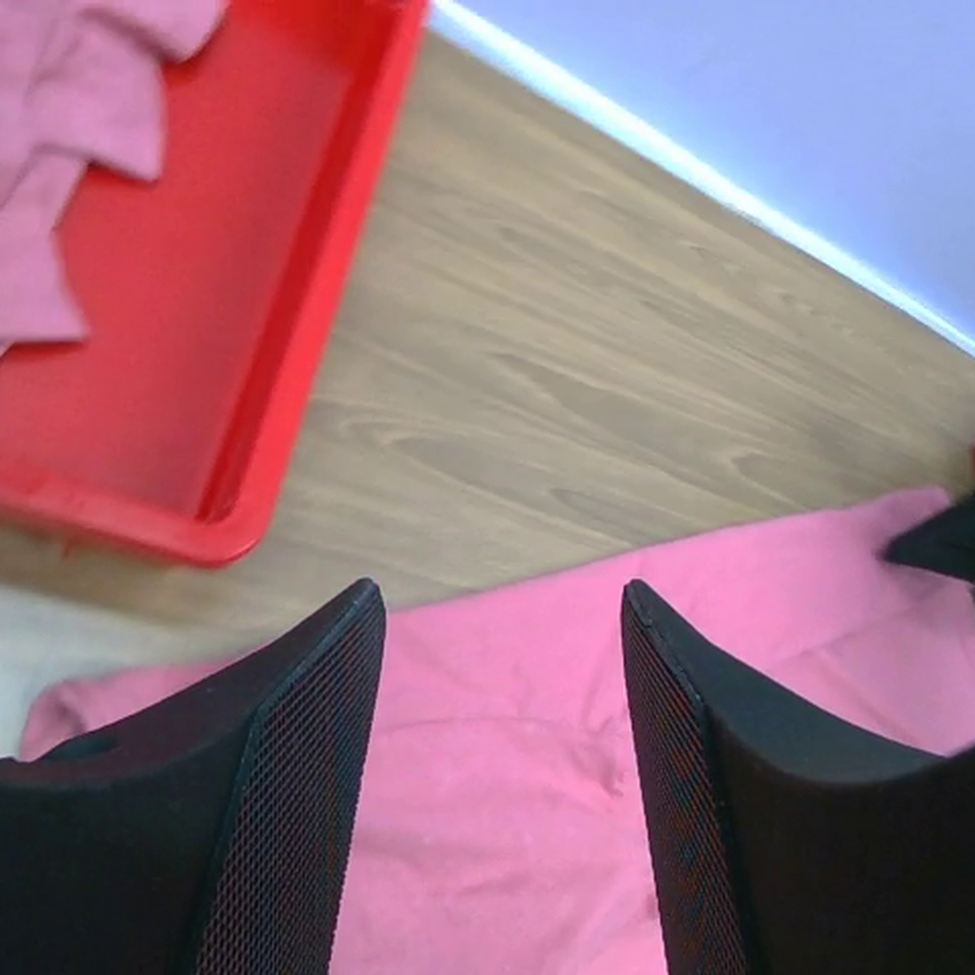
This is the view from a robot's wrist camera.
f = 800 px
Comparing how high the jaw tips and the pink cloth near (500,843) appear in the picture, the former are higher.
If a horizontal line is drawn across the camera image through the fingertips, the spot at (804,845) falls below it.
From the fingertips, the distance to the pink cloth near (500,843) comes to 25.5 centimeters.
